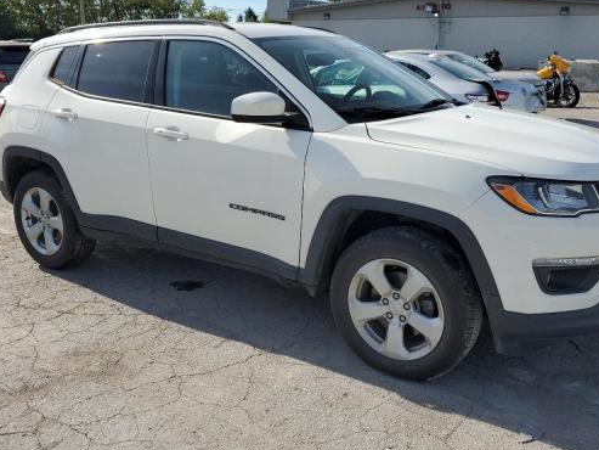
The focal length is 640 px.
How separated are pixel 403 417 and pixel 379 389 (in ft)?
0.85

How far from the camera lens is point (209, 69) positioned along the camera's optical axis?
3.89 metres

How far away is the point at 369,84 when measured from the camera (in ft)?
12.8

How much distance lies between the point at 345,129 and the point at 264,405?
1.44 meters

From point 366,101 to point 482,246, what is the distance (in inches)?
47.6

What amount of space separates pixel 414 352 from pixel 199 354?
3.98 ft

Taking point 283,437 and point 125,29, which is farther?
point 125,29

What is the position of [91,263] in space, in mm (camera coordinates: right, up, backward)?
(-1622, -297, -5098)

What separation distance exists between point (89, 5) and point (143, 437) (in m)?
82.1

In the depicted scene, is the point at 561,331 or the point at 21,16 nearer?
the point at 561,331

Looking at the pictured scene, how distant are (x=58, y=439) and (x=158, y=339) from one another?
38.4 inches

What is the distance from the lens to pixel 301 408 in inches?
123

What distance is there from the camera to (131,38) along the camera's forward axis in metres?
4.27

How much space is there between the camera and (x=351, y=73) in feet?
13.0

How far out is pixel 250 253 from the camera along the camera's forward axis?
12.1 ft

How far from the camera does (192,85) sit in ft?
12.9

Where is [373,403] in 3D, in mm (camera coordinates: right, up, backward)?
(360, -861, -3131)

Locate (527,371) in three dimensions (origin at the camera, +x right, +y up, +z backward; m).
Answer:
(1.21, -0.78, -3.40)

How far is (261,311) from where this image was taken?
4173 millimetres

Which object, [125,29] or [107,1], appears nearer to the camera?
[125,29]

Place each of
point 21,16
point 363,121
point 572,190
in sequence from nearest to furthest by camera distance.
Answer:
point 572,190
point 363,121
point 21,16

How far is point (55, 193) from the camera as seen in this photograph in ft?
15.2

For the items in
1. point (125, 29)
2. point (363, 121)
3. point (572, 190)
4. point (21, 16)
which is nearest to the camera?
point (572, 190)
